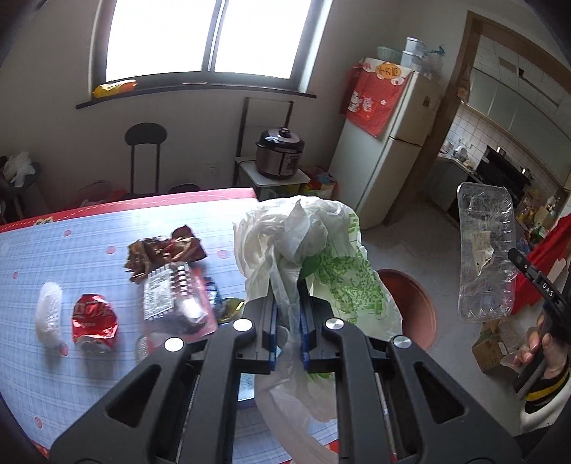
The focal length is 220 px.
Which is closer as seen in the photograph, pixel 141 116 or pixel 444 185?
pixel 141 116

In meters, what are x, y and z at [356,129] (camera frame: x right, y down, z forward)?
(0.537, -0.755, 1.486)

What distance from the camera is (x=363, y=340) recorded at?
0.071 metres

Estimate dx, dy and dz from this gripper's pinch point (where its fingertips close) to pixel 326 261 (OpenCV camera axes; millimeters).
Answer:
(27, -14, 10)

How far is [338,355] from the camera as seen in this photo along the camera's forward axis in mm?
68

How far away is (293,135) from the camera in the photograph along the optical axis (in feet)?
4.194

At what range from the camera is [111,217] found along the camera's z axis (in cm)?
44.8

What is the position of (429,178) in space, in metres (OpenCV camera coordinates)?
(2.000, -0.700, 2.525)

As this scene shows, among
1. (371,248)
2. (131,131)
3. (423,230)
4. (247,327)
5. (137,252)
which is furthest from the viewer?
(423,230)

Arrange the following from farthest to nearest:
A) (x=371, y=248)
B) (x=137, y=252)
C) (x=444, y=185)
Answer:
1. (x=444, y=185)
2. (x=371, y=248)
3. (x=137, y=252)

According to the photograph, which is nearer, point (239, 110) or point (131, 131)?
point (131, 131)

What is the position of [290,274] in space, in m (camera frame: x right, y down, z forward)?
(0.002, 0.023, 0.112)

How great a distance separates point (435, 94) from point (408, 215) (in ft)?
5.101

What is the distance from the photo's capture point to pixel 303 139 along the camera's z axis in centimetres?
168.5

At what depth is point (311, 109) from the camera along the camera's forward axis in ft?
4.957

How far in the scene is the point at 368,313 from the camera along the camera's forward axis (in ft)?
0.444

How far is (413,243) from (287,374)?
88.70 inches

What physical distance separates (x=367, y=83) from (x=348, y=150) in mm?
568

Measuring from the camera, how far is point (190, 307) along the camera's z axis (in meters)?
0.275

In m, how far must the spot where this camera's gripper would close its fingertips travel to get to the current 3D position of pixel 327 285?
0.029

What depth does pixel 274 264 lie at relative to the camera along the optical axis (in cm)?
11.2

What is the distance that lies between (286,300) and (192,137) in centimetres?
140.3

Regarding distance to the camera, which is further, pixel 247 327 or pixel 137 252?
pixel 137 252

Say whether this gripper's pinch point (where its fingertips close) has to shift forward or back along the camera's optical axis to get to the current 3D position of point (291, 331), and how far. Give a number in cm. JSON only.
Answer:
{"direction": "back", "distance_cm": 3.2}

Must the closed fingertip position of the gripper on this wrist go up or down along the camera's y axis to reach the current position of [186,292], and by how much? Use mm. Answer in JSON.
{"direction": "down", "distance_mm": 56}

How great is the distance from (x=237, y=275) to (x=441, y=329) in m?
1.665

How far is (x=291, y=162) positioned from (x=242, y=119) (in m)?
0.462
